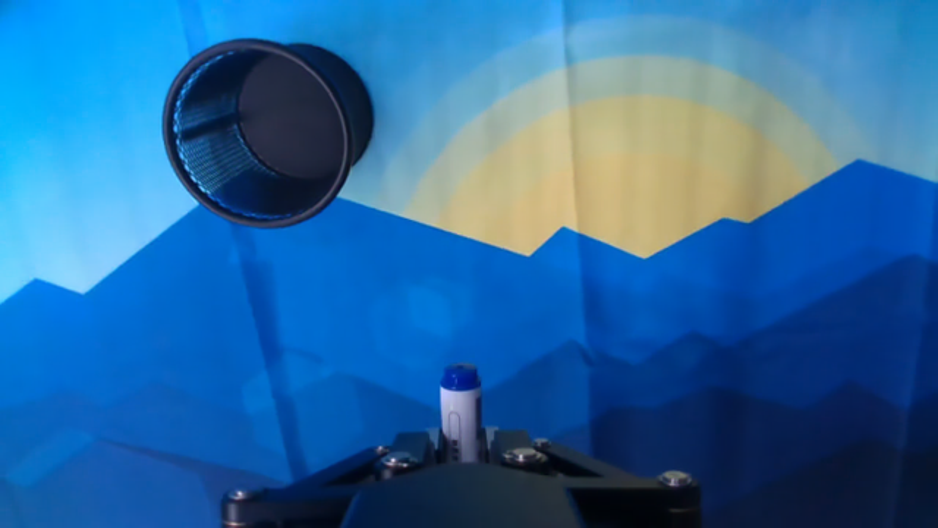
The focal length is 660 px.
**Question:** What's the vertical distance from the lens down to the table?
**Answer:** 41.5 cm

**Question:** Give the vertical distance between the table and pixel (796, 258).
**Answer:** 0.0 cm

